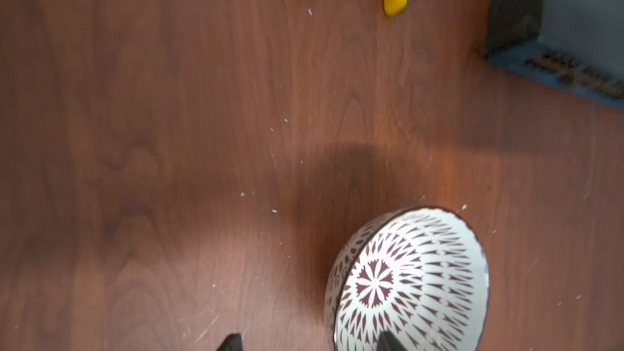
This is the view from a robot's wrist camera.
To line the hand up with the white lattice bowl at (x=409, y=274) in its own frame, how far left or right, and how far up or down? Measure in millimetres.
72 right / 50 down
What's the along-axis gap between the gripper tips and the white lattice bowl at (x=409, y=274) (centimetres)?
8.5
